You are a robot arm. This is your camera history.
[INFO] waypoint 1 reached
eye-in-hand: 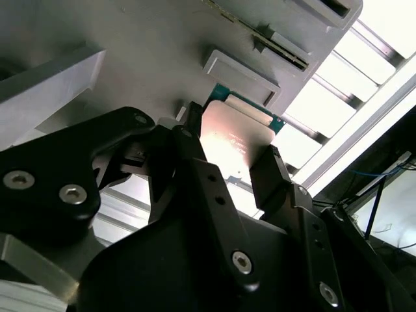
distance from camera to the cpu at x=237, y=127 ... 14 cm
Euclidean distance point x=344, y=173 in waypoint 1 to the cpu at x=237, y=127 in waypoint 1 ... 134 cm
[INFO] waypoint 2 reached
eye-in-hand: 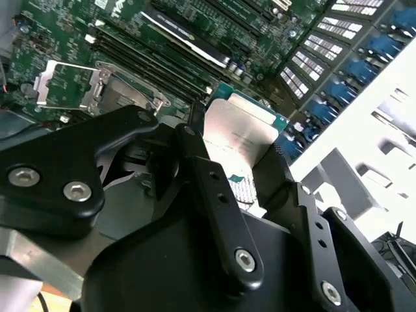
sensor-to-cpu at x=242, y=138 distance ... 15 cm
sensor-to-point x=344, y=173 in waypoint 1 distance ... 130 cm
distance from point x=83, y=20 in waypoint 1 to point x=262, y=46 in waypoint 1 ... 12 cm
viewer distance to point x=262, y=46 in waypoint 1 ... 16 cm
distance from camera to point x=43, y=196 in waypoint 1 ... 6 cm
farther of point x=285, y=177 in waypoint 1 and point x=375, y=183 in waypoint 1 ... Point x=375, y=183 in waypoint 1
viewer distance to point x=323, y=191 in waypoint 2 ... 43 cm
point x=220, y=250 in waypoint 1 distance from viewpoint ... 6 cm
